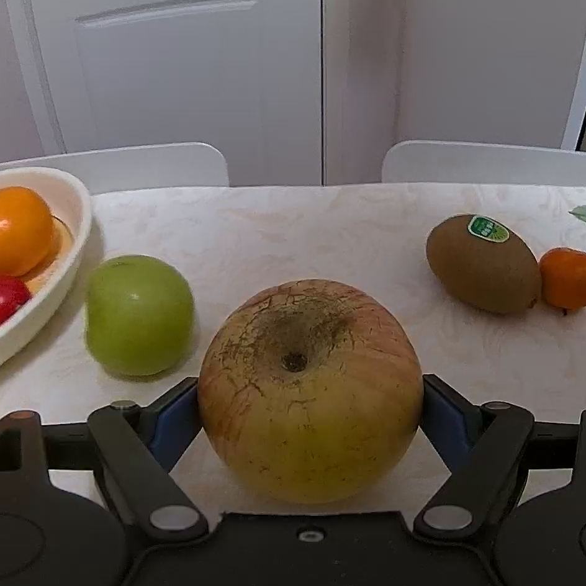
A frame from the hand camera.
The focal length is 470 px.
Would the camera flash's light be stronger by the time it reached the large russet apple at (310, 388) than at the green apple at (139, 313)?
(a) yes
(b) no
(a)
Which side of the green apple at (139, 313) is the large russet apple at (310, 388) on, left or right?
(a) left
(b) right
(b)
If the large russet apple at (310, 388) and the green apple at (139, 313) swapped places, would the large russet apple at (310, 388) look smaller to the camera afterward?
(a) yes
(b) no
(a)
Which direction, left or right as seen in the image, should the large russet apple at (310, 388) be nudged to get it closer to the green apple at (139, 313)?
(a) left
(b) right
(a)
